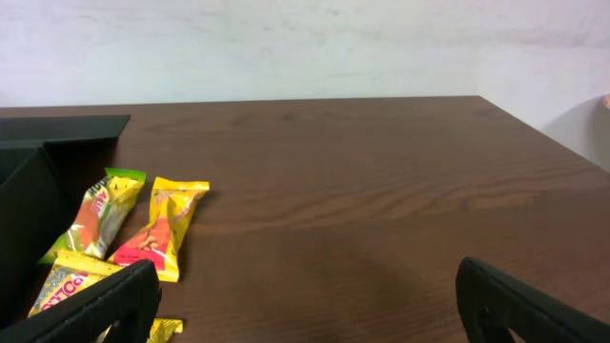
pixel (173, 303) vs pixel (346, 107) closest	pixel (173, 303)
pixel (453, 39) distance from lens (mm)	605
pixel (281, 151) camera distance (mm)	459
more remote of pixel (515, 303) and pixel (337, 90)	pixel (337, 90)
